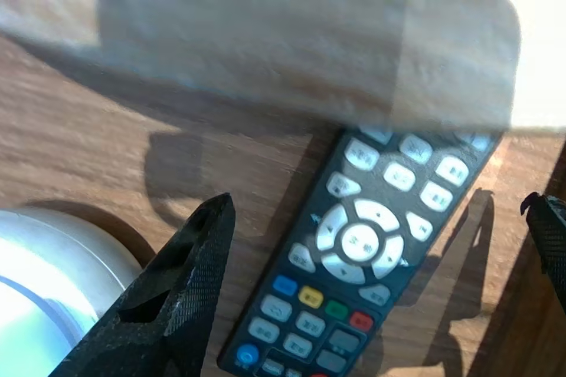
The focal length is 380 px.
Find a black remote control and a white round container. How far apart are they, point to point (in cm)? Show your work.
Black remote control: at (356, 247), depth: about 13.1 cm
White round container: at (9, 295), depth: about 10.1 cm
Offset across the image: about 9.6 cm
Depth offset = 13.1 - 10.1 = 3.0 cm
Total distance = sqrt(offset across the image^2 + depth offset^2) = sqrt(9.6^2 + 3.0^2) = 10.1 cm
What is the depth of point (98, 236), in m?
0.126
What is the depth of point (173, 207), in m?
0.146
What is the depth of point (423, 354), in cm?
16.2
